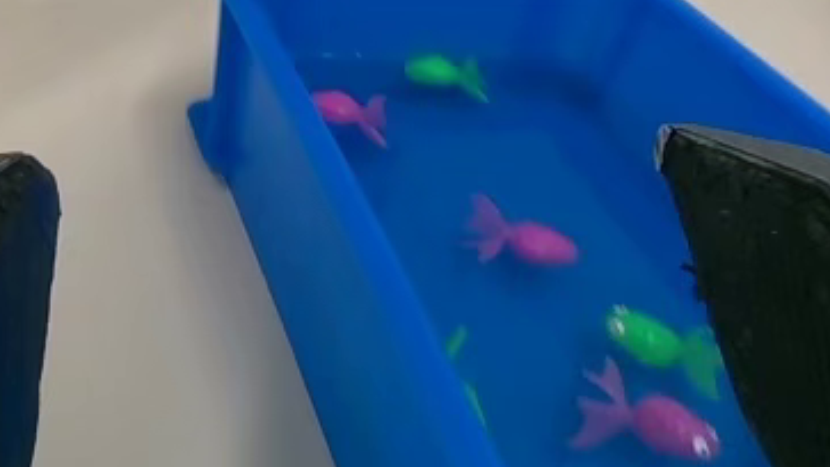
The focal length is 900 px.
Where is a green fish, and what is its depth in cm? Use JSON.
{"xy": [424, 69], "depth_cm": 37.8}
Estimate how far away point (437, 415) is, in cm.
17.9
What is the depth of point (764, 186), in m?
0.08
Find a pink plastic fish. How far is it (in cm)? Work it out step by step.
Location: (536, 243)
Edges: (469, 221), (555, 264)
Size in the image = √((555 − 469)² + (264 − 221)²) = 96 px
Actual size ≈ 3.5 cm
Distance = focal length × actual size / size in the image = 900 × 3.5 / 96 = 32.8 cm
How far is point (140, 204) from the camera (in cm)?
32.5
